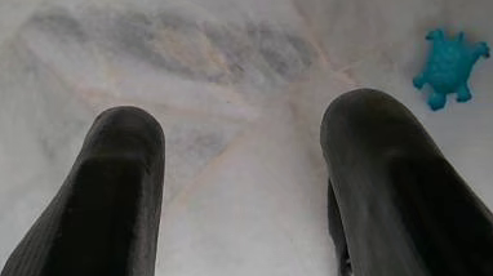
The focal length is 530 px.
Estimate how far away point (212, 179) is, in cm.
69.1
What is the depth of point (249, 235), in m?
0.68
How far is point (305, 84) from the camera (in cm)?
67.1
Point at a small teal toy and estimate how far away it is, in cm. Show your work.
Position in the image: (449, 66)
Endpoints: (431, 109), (463, 32)
Size in the image = √((463 − 431)² + (109 − 32)²) = 83 px
Actual size ≈ 9.8 cm
Depth = focal length × actual size / size in the image = 530 × 9.8 / 83 = 62.6 cm
